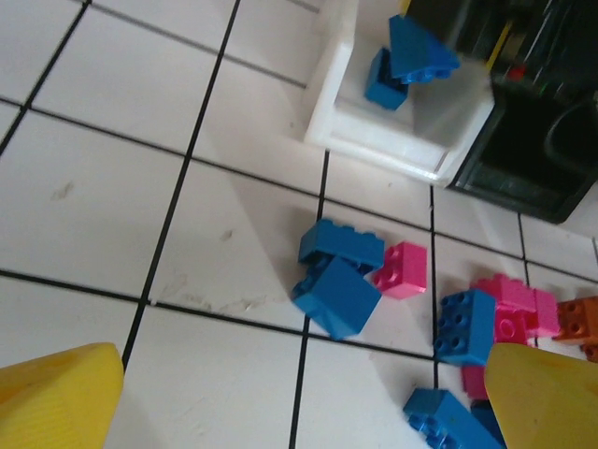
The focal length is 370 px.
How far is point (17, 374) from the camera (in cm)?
7.4
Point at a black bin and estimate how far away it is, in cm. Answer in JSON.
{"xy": [509, 187], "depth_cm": 29.5}
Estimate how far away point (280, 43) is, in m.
0.321
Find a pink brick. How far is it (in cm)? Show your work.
Pixel: (404, 269)
Opposite edges: (398, 243), (398, 298)
Size in the image = 298 − 243 = 55 px
Real size ≈ 3.9 cm
Depth = focal length × real size / size in the image = 370 × 3.9 / 55 = 26.2 cm
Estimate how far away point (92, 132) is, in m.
0.234
